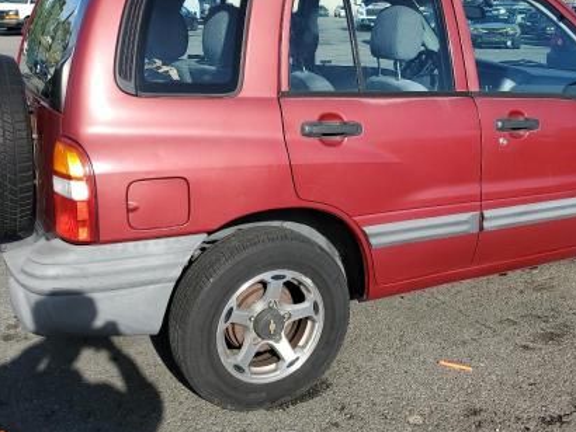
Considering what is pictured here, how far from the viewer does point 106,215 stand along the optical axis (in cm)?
282

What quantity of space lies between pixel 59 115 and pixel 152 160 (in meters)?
0.39

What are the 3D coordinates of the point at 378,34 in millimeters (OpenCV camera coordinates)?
(413, -830, 3416)

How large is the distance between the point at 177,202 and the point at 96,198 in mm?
297

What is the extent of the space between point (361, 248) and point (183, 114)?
1.02 m

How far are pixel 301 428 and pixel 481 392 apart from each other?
831 mm

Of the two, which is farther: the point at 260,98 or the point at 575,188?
the point at 575,188

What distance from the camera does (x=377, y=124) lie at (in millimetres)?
3210

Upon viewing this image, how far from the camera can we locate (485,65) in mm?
3597

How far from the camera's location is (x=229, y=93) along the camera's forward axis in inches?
118

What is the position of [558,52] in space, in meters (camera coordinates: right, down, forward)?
(1.45, -0.88, 3.97)

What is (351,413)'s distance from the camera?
323 cm

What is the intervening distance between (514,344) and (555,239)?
592 millimetres

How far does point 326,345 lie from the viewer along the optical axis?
3.34m

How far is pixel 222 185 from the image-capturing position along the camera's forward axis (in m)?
2.95

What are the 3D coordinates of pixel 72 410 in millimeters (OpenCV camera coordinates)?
(-896, 809, 3287)

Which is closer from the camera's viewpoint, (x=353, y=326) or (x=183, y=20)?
(x=183, y=20)

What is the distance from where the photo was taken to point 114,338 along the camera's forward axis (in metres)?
3.93

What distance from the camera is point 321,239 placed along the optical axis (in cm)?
332

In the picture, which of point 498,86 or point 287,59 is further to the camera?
point 498,86

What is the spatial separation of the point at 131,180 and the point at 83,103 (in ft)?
1.07
